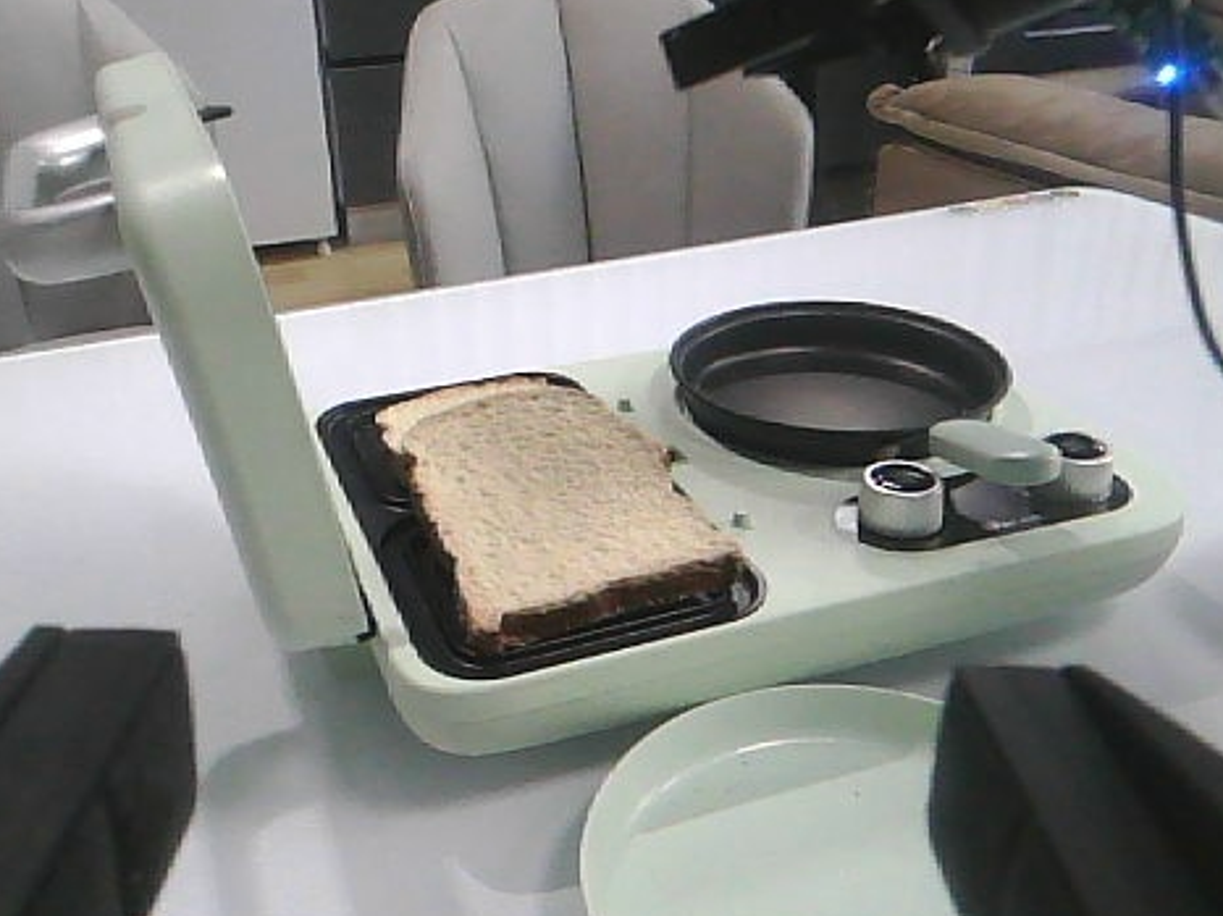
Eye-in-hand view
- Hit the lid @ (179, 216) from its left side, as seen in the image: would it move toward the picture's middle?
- yes
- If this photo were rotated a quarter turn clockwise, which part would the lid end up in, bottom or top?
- top
